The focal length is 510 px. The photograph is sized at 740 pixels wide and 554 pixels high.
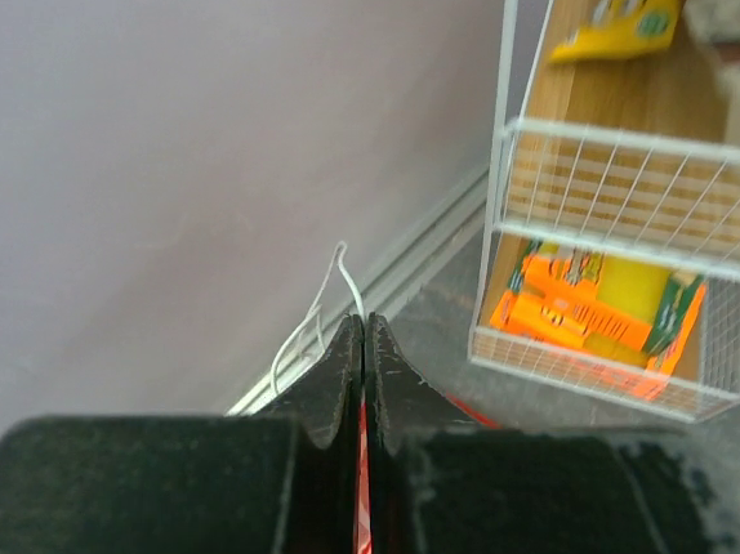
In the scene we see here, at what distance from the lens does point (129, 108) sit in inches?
10.58

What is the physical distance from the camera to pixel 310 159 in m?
0.40

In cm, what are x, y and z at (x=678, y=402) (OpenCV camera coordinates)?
(25.0, 10.2, 40.6)

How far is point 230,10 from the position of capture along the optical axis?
275 mm

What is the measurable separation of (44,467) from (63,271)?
31.3 cm

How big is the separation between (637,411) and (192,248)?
392mm

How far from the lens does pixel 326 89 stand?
1.195 ft

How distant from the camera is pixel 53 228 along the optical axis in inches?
10.98

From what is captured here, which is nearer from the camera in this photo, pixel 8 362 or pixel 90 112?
pixel 90 112

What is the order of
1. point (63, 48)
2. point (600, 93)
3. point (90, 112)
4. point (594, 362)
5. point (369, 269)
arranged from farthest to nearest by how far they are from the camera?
point (369, 269), point (594, 362), point (600, 93), point (90, 112), point (63, 48)

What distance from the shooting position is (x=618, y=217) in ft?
0.81

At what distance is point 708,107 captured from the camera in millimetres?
244

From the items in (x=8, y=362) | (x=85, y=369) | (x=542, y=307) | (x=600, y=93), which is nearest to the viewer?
(x=600, y=93)

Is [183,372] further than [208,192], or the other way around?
[183,372]

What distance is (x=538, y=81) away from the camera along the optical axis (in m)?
0.30

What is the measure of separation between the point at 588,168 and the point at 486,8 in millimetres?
260

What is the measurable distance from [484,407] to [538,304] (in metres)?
0.11

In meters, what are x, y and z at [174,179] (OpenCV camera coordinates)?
(-0.123, -0.062, 0.318)

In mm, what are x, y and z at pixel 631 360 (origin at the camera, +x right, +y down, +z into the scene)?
(211, 67, 406)

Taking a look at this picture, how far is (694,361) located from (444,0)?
371mm

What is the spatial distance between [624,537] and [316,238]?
0.45 m

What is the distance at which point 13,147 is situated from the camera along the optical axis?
240mm
